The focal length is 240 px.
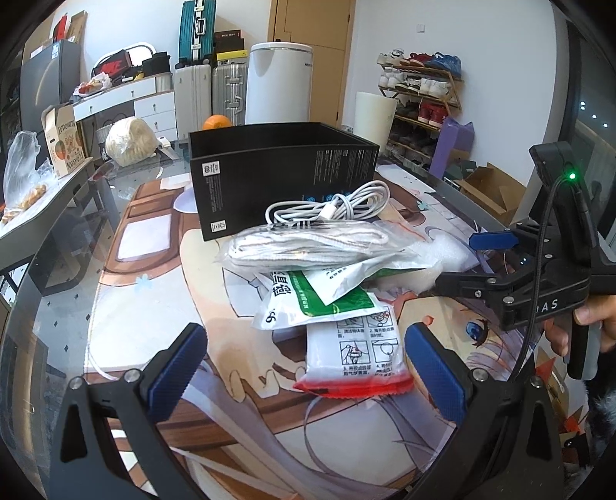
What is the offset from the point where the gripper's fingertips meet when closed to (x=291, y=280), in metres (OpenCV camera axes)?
(-0.008, -0.021, 0.000)

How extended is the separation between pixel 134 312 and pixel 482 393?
0.19 metres

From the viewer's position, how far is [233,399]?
100mm

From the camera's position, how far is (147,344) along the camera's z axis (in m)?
0.11

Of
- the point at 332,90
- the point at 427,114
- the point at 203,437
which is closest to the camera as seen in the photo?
the point at 203,437

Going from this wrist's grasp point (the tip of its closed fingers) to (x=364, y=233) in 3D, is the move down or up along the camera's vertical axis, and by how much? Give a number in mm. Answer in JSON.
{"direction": "up", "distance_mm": 48}

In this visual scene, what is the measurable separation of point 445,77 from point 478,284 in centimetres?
167.7

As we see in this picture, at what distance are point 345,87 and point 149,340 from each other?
2921 millimetres

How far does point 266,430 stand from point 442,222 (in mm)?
280

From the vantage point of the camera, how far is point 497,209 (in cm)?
90.1

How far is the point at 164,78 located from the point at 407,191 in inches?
77.29

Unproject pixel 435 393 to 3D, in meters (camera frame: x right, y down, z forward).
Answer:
(0.050, 0.053, 0.070)

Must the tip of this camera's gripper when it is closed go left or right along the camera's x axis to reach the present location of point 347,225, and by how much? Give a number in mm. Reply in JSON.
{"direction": "right", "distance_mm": 24}

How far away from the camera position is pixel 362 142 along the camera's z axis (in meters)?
0.22

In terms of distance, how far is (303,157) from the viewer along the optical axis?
18.1cm

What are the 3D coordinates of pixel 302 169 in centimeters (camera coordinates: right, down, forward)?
(-0.4, -7.2, 18.9)

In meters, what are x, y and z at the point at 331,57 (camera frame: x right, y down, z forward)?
(0.262, -2.139, 1.885)

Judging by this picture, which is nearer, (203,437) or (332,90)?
(203,437)

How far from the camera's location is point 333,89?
2.17 meters

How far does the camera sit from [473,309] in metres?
0.15

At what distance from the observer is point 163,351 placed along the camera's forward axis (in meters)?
0.08

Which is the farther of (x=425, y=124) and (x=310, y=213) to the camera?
(x=425, y=124)

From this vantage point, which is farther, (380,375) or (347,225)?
(347,225)

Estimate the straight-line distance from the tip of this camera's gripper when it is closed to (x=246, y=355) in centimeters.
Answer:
4.1

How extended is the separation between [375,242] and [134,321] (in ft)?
0.54

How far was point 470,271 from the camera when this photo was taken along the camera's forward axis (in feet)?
0.63

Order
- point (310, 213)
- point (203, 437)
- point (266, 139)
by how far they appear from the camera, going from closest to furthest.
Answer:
point (203, 437) < point (310, 213) < point (266, 139)
